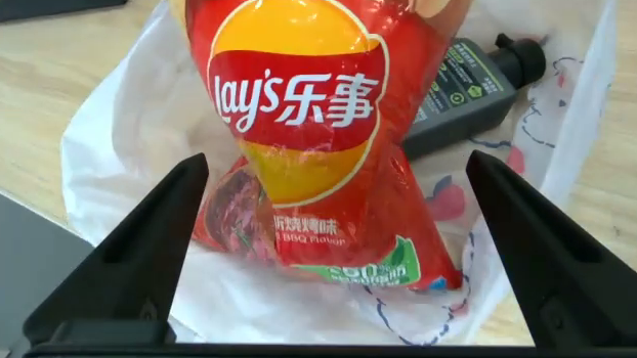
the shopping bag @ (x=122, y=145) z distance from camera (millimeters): 159
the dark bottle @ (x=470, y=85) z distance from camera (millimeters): 211
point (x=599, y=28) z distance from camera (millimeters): 181
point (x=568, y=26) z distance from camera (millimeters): 194
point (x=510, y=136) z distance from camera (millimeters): 232
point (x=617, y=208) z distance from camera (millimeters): 207
